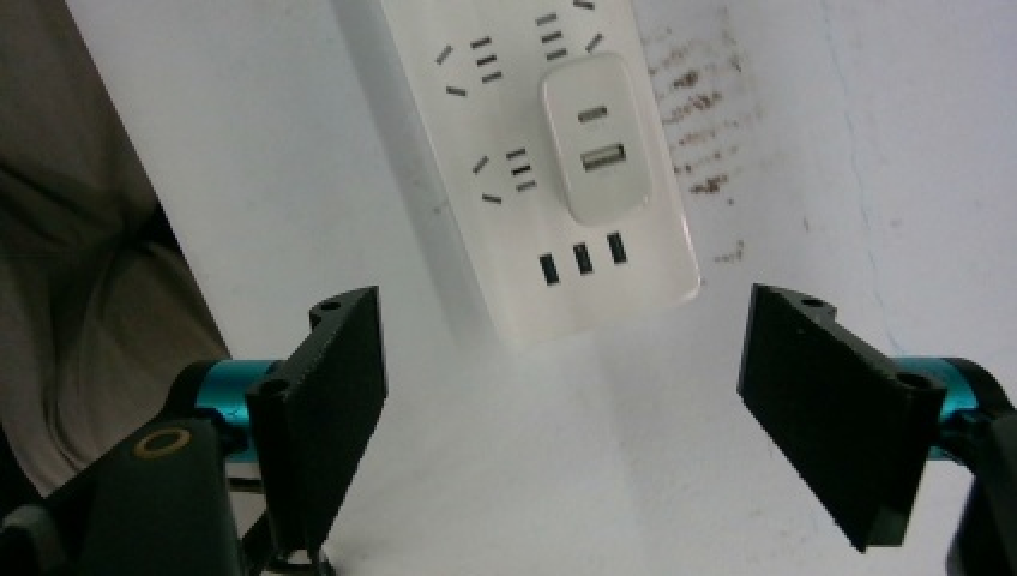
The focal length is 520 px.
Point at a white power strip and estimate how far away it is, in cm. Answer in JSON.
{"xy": [545, 133], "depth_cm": 19.6}
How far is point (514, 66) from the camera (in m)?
0.19
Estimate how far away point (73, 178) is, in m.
0.39
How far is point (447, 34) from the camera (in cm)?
19.0
